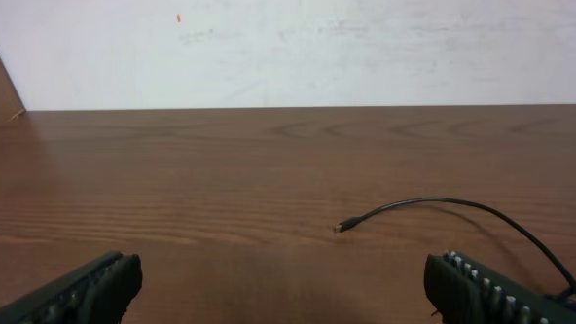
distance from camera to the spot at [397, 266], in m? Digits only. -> 0.299
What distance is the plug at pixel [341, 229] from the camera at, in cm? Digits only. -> 34.0
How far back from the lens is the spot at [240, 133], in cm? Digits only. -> 53.2
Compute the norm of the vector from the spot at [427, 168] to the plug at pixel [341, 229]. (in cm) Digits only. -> 17.5
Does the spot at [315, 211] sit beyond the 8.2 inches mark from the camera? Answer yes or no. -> yes
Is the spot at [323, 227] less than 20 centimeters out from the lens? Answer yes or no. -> no
